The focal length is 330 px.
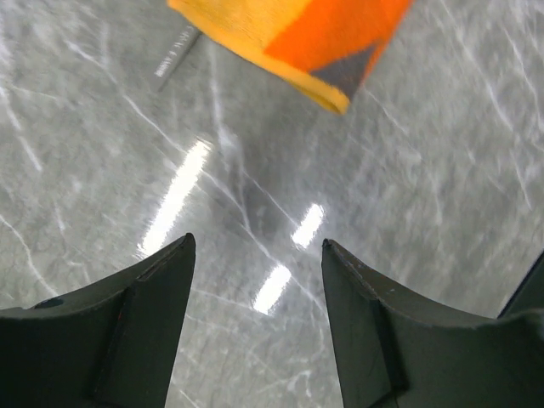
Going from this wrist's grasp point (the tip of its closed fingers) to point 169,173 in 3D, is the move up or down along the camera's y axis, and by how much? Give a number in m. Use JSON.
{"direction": "up", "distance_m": 0.041}

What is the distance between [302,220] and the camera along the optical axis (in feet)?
0.813

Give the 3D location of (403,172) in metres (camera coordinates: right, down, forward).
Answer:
(0.099, -0.025, 0.247)

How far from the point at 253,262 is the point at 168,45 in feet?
0.532

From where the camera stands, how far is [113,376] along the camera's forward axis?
0.247 feet

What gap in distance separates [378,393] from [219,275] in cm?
18.7

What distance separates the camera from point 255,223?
245 mm

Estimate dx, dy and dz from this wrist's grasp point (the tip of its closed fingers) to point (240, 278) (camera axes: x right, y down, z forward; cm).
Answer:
(-1.7, 3.7, 10.2)

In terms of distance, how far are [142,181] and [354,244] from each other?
16.3 centimetres

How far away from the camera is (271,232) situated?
0.247 metres

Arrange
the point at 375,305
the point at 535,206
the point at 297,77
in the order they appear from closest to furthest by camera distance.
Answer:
1. the point at 375,305
2. the point at 297,77
3. the point at 535,206

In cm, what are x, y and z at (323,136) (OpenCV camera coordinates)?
(3.8, -5.0, 23.9)

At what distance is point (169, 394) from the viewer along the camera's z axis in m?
0.264

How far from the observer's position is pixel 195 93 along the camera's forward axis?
22.7 cm

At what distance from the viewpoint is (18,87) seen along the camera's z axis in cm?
21.8

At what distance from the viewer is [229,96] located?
0.229 metres

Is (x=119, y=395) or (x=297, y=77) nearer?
(x=119, y=395)

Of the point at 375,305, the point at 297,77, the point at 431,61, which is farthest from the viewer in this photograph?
the point at 431,61

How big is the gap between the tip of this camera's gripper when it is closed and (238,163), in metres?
0.102

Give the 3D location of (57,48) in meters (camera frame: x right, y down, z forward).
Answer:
(-0.140, -0.104, 0.216)

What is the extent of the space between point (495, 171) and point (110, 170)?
11.20 inches

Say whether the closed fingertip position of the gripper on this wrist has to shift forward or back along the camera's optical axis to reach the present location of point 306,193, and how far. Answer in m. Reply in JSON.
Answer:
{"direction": "forward", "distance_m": 0.095}

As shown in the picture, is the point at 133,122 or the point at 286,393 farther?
the point at 286,393

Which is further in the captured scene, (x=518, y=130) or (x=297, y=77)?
(x=518, y=130)

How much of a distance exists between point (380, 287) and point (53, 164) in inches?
9.13

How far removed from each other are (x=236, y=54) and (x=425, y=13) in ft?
0.443

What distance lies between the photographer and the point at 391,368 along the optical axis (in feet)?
0.214
